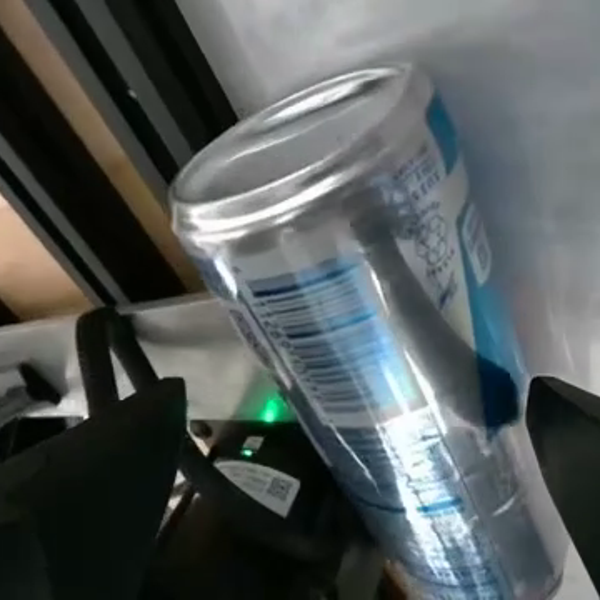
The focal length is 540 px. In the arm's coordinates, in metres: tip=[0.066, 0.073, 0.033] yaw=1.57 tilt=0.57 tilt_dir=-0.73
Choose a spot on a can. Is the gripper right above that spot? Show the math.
Can: at (350, 400)
Spot straight below the gripper: (410, 264)
Error right in the picture ~ 0.001 m
Error up in the picture ~ 0.008 m, after correcting for the viewing angle (in raw pixels, the point is below the landing spot)
Picture right, in the arm's axes = (cos(yaw), sin(yaw)) = (cos(1.57), sin(1.57)) = (0.001, 1.000)
Picture up, in the arm's axes = (-sin(yaw), cos(yaw)) = (-1.000, 0.001)
Move = error right * picture right + error up * picture up = 0.001 * (0.001, 1.000) + 0.008 * (-1.000, 0.001) = (-0.008, 0.001) m
New position = tip + move = (0.066, 0.073) + (-0.008, 0.001) = (0.058, 0.074) m
Length of the move = sqrt((-0.008)**2 + 0.001**2) = 0.008 m
Lined up (within 0.02 m)? 0.008 < 0.02, so yes
